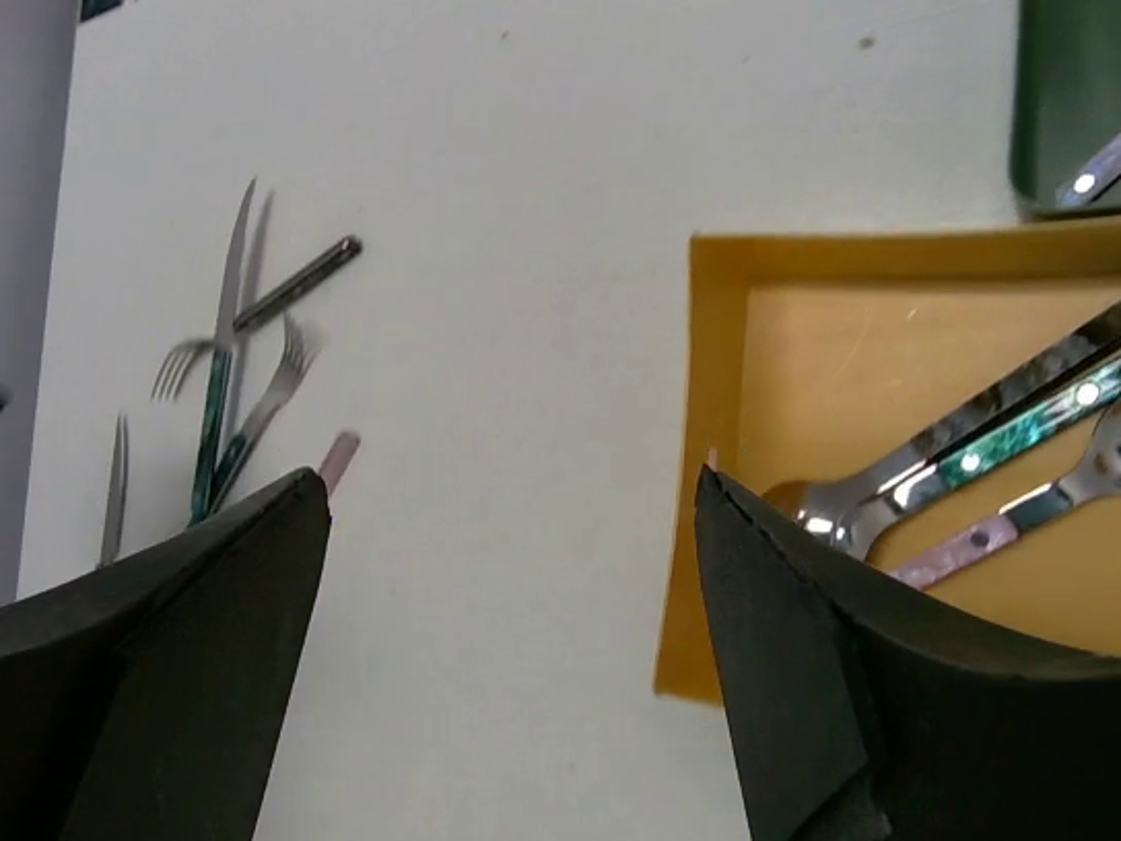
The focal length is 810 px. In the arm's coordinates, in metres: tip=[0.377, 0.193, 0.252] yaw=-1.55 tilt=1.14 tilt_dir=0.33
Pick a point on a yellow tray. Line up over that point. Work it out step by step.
Yellow tray: at (835, 345)
Where the gripper would land: (827, 511)
Error right in the picture ~ 0.004 m
Error up in the picture ~ 0.071 m
Picture right, in the arm's axes = (cos(yaw), sin(yaw)) = (cos(-1.55), sin(-1.55)) = (0.021, -1.000)
Picture up, in the arm's axes = (-sin(yaw), cos(yaw)) = (1.000, 0.021)
Move = error right * picture right + error up * picture up = 0.004 * (0.021, -1.000) + 0.071 * (1.000, 0.021) = (0.071, -0.003) m
New position = tip + move = (0.377, 0.193) + (0.071, -0.003) = (0.448, 0.190) m
Length of the move = sqrt(0.071**2 + (-0.003)**2) = 0.071 m
Lined up before moving (within 0.02 m)? 0.071 >= 0.02, so no
